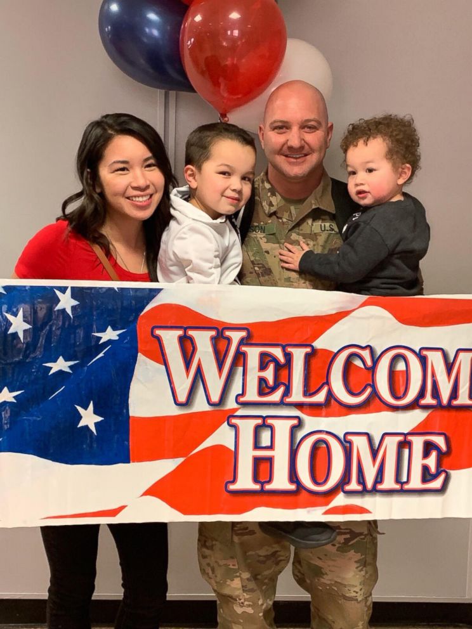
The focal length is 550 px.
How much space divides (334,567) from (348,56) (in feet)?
5.15

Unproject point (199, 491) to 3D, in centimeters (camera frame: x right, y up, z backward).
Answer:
(-8, -41, -127)

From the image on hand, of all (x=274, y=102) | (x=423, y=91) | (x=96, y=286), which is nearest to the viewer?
(x=96, y=286)

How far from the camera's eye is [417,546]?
2074mm

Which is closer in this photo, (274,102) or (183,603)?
(274,102)

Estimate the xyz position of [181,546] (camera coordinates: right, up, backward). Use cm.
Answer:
(-20, -86, -204)

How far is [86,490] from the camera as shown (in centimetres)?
124

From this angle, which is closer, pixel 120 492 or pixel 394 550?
pixel 120 492

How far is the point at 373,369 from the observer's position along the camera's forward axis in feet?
4.18

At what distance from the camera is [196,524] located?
6.62 ft

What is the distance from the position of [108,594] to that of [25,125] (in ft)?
5.57

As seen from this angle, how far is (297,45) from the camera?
159cm

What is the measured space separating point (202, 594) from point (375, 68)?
1.99 metres

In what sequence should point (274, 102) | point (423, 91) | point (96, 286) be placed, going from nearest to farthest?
point (96, 286) < point (274, 102) < point (423, 91)

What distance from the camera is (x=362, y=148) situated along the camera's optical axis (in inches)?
53.2

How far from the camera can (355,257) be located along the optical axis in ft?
4.36

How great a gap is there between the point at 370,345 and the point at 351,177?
44 centimetres

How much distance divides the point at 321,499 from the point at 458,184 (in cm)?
121

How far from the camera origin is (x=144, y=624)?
4.63 ft

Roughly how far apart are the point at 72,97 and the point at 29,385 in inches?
41.2

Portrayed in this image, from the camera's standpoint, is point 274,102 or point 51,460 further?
point 274,102

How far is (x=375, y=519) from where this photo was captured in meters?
1.38

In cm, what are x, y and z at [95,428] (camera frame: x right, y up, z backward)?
(-31, -25, -122)
